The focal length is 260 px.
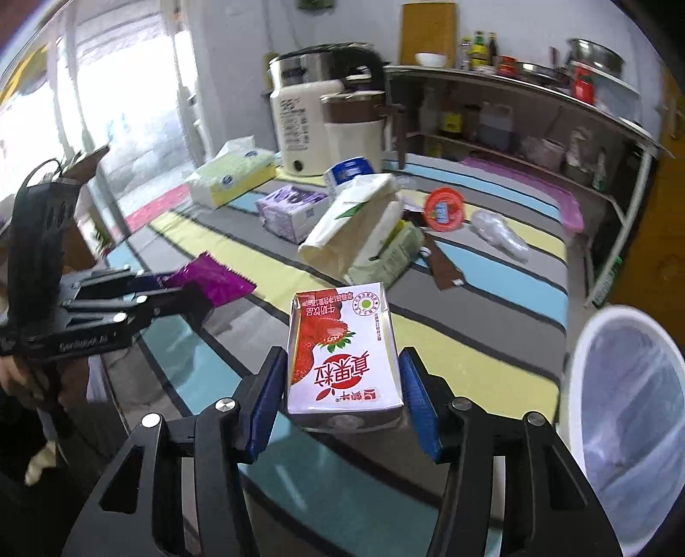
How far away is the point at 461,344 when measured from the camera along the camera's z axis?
0.534ft

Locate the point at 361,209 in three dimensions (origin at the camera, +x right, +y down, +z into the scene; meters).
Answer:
(0.015, -0.055, 0.181)

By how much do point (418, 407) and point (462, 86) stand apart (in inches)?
52.23

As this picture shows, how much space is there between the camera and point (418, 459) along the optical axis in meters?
0.11

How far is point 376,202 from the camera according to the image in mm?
185

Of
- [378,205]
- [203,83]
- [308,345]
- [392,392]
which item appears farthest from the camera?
[203,83]

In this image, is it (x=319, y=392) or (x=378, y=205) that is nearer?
(x=319, y=392)

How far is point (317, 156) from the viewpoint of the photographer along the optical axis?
38.4cm

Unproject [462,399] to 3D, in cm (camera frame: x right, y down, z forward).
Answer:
(4.1, 3.8, 7.6)

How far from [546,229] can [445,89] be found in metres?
1.04

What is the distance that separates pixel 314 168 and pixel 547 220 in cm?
36.3

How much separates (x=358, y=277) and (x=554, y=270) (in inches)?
8.01

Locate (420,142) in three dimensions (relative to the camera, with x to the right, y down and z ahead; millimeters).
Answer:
(410, -745, 1154)

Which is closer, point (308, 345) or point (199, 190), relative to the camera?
point (308, 345)

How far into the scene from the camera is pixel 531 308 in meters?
0.17

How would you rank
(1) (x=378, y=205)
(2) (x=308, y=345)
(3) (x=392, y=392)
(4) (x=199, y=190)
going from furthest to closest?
(4) (x=199, y=190)
(1) (x=378, y=205)
(2) (x=308, y=345)
(3) (x=392, y=392)

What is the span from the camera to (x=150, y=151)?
99.13 inches

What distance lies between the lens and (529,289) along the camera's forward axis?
18.8 centimetres

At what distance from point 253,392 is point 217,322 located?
0.14m

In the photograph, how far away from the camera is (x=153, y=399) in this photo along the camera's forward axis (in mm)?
146

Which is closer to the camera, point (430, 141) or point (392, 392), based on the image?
point (392, 392)

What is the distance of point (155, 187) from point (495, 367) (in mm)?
3490

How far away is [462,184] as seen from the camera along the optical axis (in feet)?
1.13
